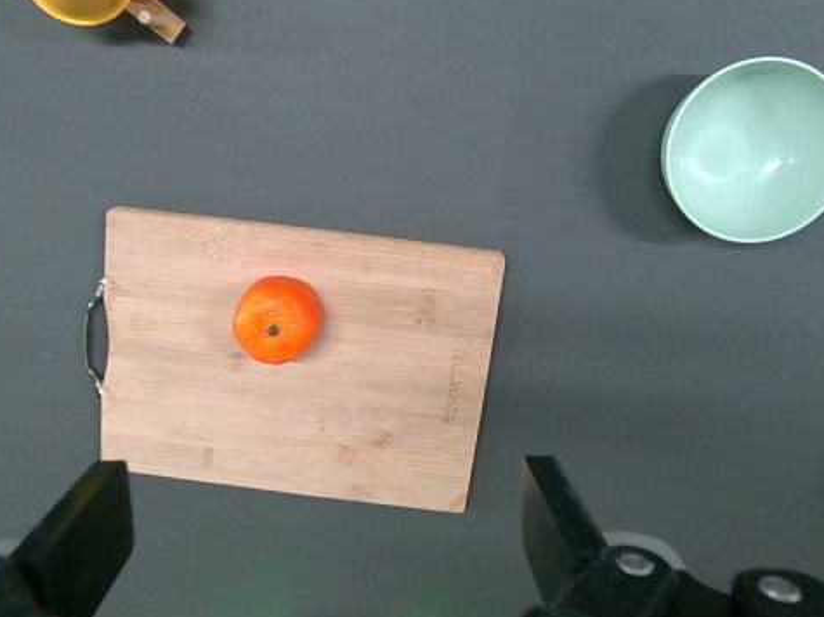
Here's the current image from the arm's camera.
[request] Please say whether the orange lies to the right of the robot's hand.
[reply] No.
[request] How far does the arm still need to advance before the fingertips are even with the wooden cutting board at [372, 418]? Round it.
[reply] Around 0.41 m forward.
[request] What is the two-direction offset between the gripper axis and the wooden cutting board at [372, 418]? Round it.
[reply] You'd move 0.01 m right and 0.12 m down.
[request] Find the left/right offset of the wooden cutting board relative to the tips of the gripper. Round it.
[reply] Estimate: 0.01 m right.
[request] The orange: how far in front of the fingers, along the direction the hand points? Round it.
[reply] Still 0.34 m.
